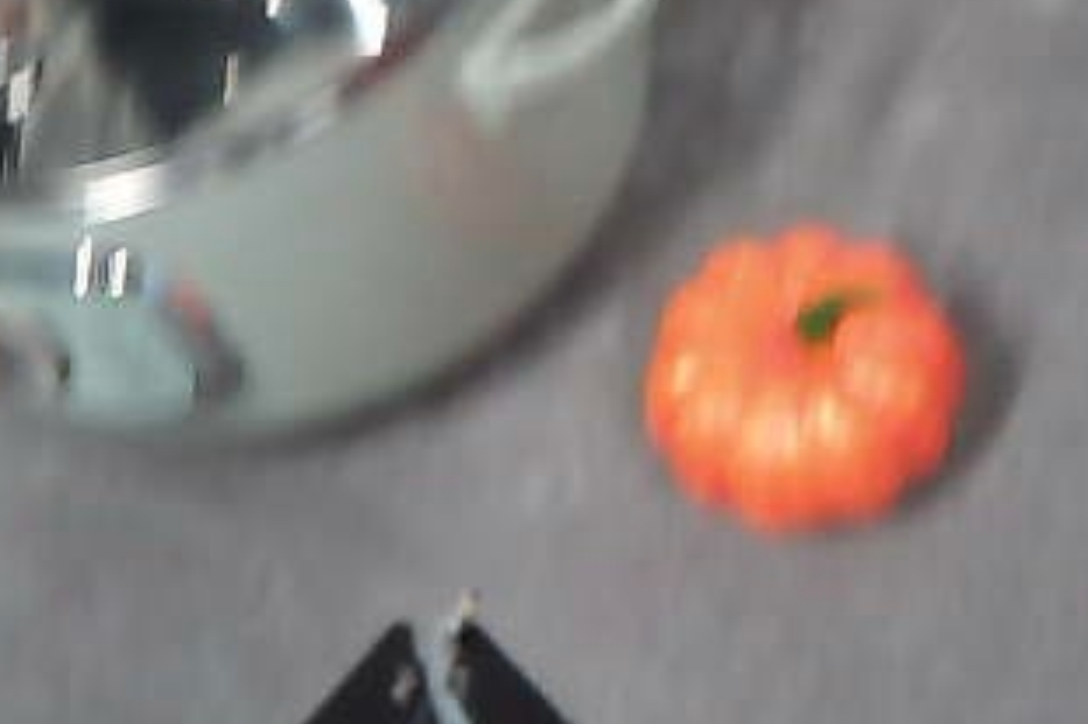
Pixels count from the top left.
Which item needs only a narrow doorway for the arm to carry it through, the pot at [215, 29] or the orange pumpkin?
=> The orange pumpkin
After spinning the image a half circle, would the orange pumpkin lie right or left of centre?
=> Left
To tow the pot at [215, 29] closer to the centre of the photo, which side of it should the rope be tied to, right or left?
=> Right
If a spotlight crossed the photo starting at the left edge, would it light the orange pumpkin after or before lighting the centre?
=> After
